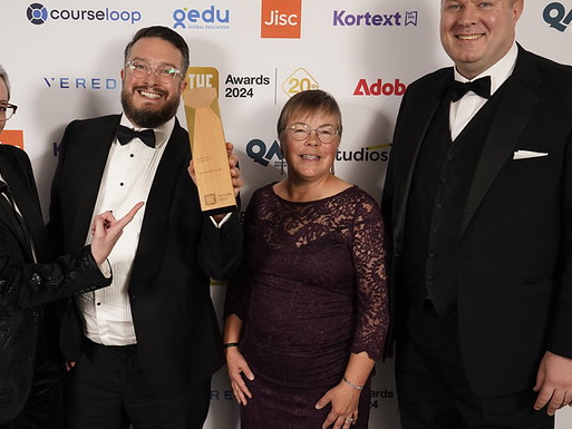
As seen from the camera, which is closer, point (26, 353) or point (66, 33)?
point (26, 353)

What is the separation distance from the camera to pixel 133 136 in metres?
1.74

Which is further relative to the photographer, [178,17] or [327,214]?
[178,17]

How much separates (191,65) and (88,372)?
1173mm

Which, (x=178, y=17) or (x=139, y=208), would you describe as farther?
(x=178, y=17)

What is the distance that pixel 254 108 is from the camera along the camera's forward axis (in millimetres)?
2155

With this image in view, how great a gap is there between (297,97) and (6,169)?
943 millimetres

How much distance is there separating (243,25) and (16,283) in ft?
4.09

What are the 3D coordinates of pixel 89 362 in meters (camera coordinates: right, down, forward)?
(-0.65, 0.49, 1.75)

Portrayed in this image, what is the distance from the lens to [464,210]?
1634 mm

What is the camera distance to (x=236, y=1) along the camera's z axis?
2.08m

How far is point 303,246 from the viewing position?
173 centimetres

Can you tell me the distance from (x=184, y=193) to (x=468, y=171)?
33.7 inches

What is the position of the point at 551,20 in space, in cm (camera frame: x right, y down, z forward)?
(96, -71, 218)

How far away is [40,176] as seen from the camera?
208 centimetres

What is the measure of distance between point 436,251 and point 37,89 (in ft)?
5.05

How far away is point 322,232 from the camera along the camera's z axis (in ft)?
5.65

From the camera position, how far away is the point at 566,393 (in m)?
1.65

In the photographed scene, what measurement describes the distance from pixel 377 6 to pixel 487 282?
1109 millimetres

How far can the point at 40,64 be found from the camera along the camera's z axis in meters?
2.03

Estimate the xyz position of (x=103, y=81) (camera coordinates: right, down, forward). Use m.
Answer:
(-0.69, -0.50, 2.06)
